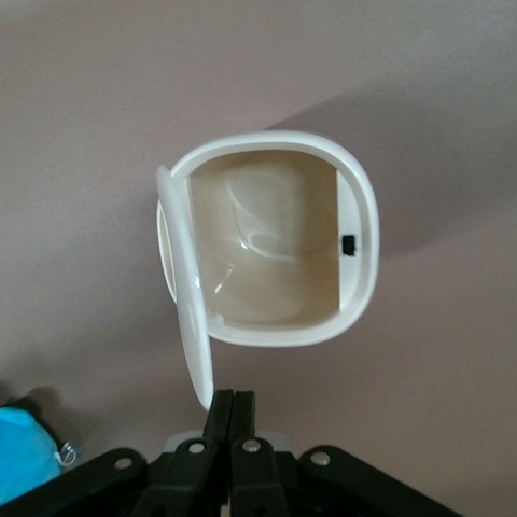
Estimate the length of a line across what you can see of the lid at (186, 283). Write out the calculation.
True size ~ 13.0 cm
Opposite edges: (169, 171), (207, 408)
Size in the image = sqrt((207 - 169)**2 + (408 - 171)**2) = 240 px
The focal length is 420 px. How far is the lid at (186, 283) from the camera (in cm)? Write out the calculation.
Distance from the camera = focal length * true size / size in the image = 420 * 13.0 / 240 = 22.8 cm
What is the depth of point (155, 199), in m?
0.393
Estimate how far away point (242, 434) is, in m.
0.119
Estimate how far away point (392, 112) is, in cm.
33.3
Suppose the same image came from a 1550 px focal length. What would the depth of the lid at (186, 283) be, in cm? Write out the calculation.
Distance from the camera = focal length * true size / size in the image = 1550 * 13.0 / 240 = 84.0 cm
